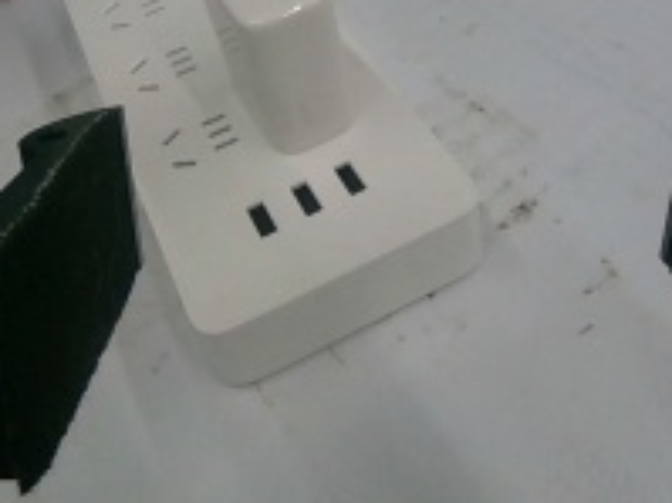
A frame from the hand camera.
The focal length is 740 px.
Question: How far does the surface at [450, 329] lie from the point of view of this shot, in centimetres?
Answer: Close to 21 cm.

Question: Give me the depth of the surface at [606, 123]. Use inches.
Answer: About 10 in from the camera.

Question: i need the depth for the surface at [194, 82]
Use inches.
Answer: Depth: 10 in.

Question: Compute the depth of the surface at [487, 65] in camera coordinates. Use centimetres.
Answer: Roughly 27 cm from the viewpoint.

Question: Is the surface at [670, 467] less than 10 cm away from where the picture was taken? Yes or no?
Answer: No.

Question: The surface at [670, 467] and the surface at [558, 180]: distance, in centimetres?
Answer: Close to 9 cm.

